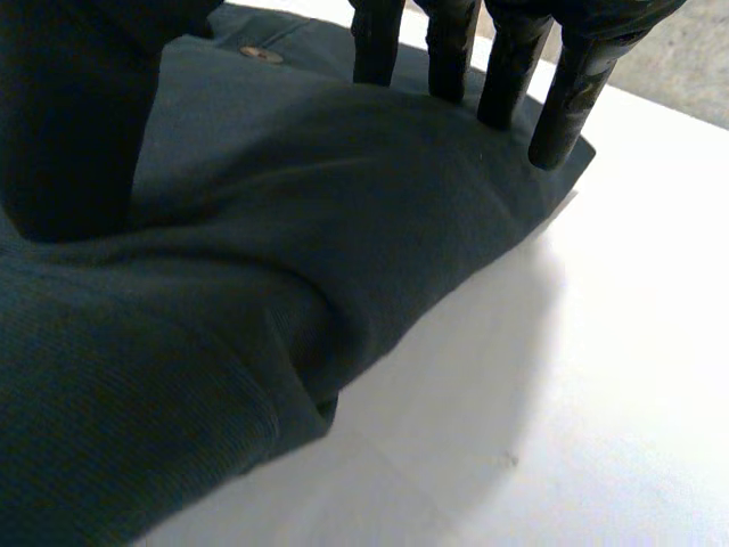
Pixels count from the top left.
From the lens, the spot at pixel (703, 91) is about 18.1 inches away.
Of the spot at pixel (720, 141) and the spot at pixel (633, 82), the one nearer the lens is the spot at pixel (720, 141).
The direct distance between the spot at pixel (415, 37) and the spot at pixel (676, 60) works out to 11.1 inches.
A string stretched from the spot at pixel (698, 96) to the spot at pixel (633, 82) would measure 2.5 inches.
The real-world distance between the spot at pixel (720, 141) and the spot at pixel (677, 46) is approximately 4.6 inches.
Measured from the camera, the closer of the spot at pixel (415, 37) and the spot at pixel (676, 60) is the spot at pixel (676, 60).
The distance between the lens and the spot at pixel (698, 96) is 18.2 inches.
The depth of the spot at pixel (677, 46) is 18.1 inches.
